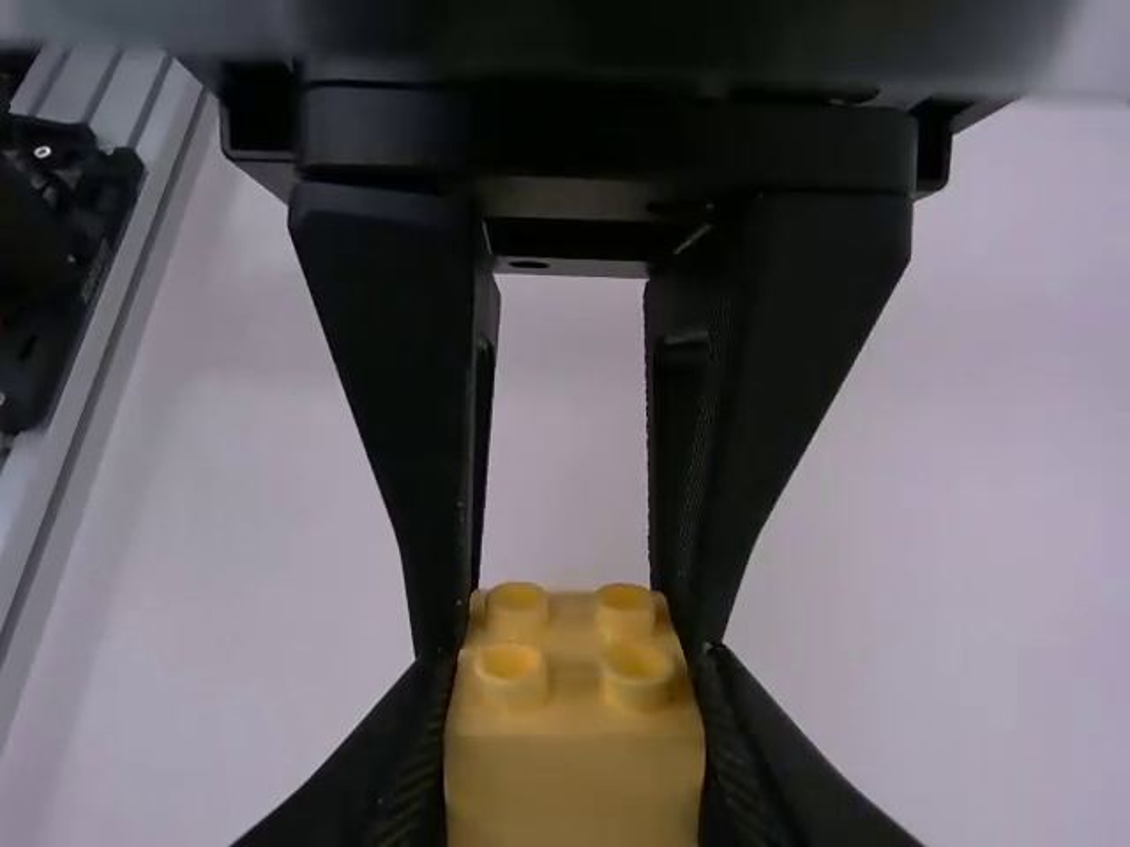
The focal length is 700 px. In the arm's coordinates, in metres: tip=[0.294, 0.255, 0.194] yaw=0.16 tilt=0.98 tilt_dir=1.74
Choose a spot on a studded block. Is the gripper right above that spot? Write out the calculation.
Studded block: pixel (574, 777)
Where the gripper would land: (572, 685)
Offset right in the image ≈ 0.000 m
Offset up in the image ≈ -0.012 m
Image right, in the arm's axes = (cos(yaw), sin(yaw)) = (cos(0.16), sin(0.16)) = (0.987, 0.159)
Image up, in the arm's axes = (-sin(yaw), cos(yaw)) = (-0.159, 0.987)
Move = offset right × image right + offset up × image up = 0.000 × (0.987, 0.159) + (-0.012) × (-0.159, 0.987) = (0.002, -0.012) m
Target = tip + move = (0.294, 0.255) + (0.002, -0.012) = (0.296, 0.243) m
Length of the move = √(0.002² + (-0.012)²) = 0.012 m
Lined up (within 0.02 m)? 0.012 < 0.02, so yes
